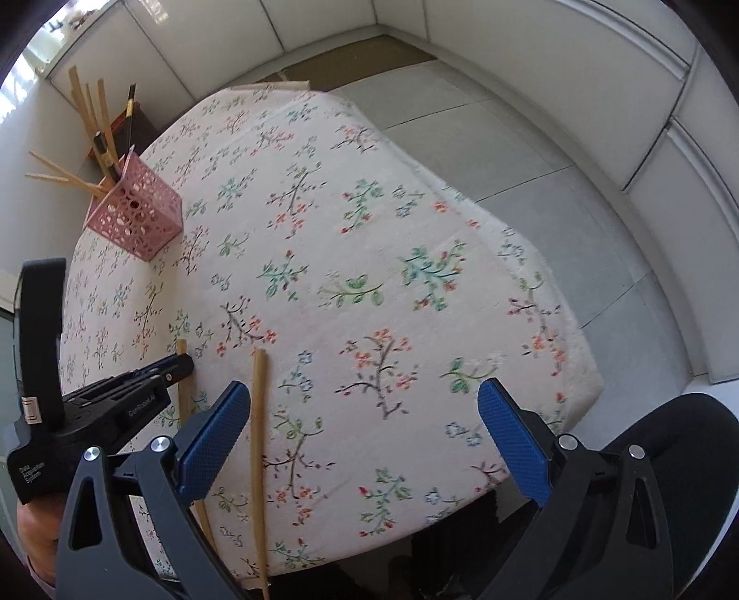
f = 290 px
I'd like the distance from the camera to the pink perforated plastic basket at pixel (139, 222).
Options: 37 cm | 22 cm
-> 22 cm
I'd like the distance from the camera to the pale bamboo chopsticks at pixel (260, 439).
Options: 6 cm | 10 cm | 4 cm | 18 cm
-> 18 cm
I'd like the distance from the camera to the floral tablecloth at pixel (351, 231).
Options: 36 cm | 21 cm
-> 21 cm
I'd like the distance from the camera to the spot at pixel (554, 379).
Options: 26 cm | 15 cm | 9 cm | 5 cm
-> 15 cm
I'd like the distance from the camera to the spot at pixel (499, 228).
Options: 11 cm | 22 cm
-> 22 cm
I'd like the distance from the camera to the matt floral cloth at pixel (416, 240).
Options: 20 cm | 6 cm | 11 cm
-> 20 cm
Which of these is closer to the viewer: the spot at pixel (509, 420) or the spot at pixel (407, 129)?
Options: the spot at pixel (407, 129) | the spot at pixel (509, 420)
-> the spot at pixel (509, 420)
Give the depth of the spot at pixel (405, 350) relative to the camera.
Options: 12 cm | 8 cm | 6 cm | 18 cm
-> 18 cm
